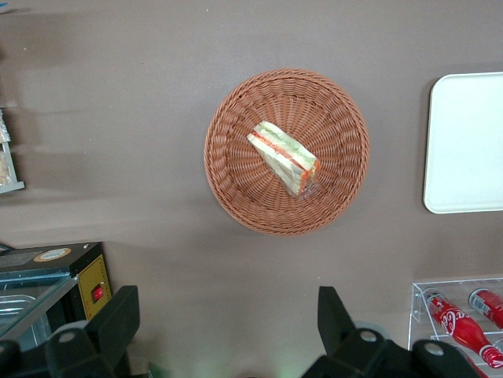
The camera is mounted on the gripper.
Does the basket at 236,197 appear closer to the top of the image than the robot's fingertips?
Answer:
yes
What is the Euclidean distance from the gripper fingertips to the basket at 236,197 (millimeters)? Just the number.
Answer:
417
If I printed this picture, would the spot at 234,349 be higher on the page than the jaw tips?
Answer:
no
